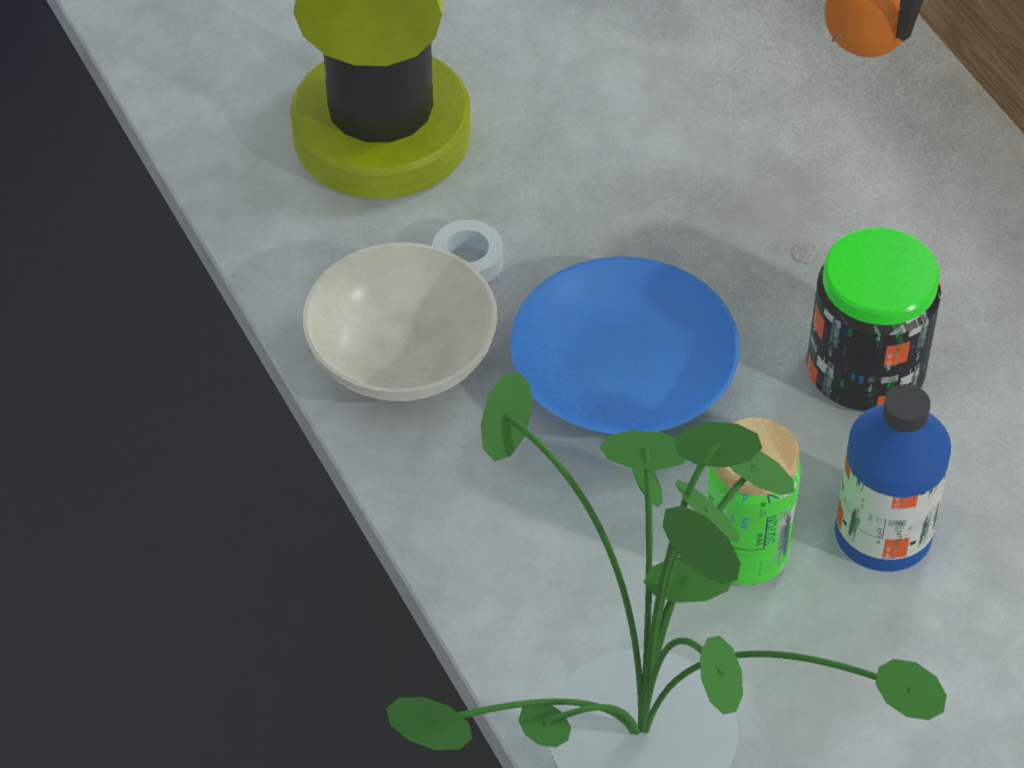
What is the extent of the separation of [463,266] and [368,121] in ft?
0.491

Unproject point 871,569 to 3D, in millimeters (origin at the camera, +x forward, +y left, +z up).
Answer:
(1868, -247, -128)

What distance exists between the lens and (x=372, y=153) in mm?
2063

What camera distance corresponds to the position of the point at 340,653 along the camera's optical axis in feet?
8.640

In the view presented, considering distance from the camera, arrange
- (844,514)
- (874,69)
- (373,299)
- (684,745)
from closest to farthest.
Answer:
(684,745)
(844,514)
(373,299)
(874,69)

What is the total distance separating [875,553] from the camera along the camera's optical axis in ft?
6.079

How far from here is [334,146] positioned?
206.7 centimetres

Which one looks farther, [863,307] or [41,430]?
[41,430]

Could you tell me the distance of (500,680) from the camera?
181.3 cm

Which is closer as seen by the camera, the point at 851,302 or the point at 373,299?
the point at 851,302

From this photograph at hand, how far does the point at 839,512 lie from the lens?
186.3 cm

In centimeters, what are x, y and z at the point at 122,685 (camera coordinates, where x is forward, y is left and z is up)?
(261.1, 37.4, -29.0)

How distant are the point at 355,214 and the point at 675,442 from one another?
24.39 inches

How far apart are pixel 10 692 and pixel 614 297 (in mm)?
894

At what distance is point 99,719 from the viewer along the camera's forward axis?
2.587 metres

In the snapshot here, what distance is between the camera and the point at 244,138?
2.121 metres

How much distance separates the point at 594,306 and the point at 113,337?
100.0cm
